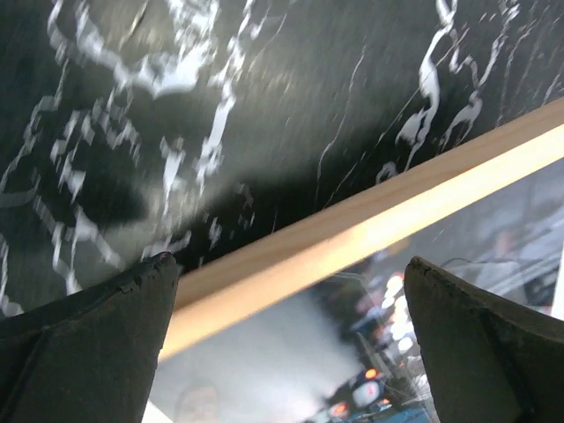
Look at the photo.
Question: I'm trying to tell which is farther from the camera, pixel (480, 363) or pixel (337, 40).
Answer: Pixel (337, 40)

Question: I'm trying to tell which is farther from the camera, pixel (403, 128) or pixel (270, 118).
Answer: Pixel (403, 128)

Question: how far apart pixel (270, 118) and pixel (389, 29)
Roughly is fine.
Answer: Around 74mm

